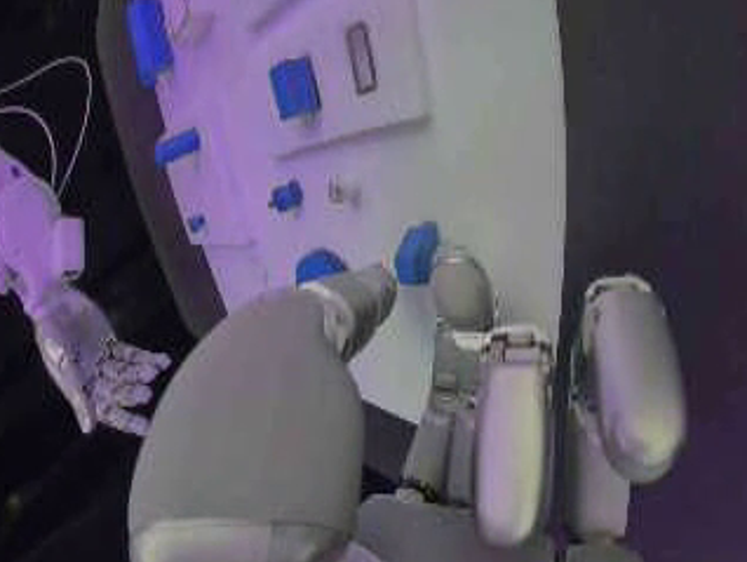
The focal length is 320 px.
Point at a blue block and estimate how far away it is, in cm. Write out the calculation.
Pixel: (292, 81)
Edges: (288, 59), (301, 114)
Size in the image = √((301 - 288)² + (114 - 59)²) = 57 px
True size ≈ 2.3 cm
Depth = focal length × true size / size in the image = 320 × 2.3 / 57 = 12.9 cm
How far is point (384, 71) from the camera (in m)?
0.116
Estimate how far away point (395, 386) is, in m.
0.222
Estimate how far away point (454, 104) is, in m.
0.112
